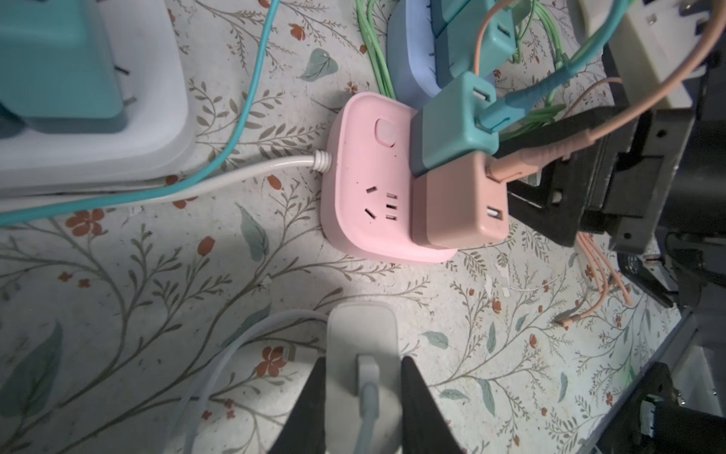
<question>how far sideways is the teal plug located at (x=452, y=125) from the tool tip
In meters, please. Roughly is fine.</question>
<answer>right 0.05 meters</answer>
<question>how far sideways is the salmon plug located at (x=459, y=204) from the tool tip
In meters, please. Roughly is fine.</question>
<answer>right 0.05 meters</answer>
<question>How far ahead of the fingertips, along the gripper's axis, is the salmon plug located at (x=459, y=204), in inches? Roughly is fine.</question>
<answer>2 inches</answer>
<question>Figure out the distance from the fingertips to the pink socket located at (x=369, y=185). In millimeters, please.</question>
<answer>92 millimeters</answer>
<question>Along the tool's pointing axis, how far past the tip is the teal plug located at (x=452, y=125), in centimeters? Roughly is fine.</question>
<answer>8 centimeters</answer>
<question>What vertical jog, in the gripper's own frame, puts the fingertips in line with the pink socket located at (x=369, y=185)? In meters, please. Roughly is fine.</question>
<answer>up 0.04 meters</answer>
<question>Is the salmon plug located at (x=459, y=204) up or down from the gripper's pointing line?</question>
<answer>up</answer>
